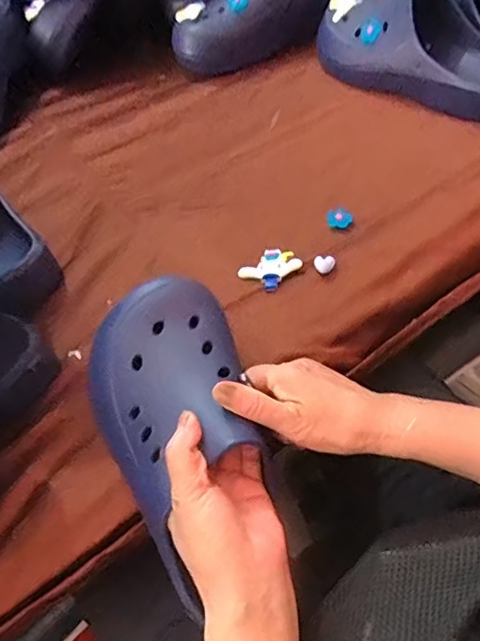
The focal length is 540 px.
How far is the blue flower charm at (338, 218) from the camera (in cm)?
52.8
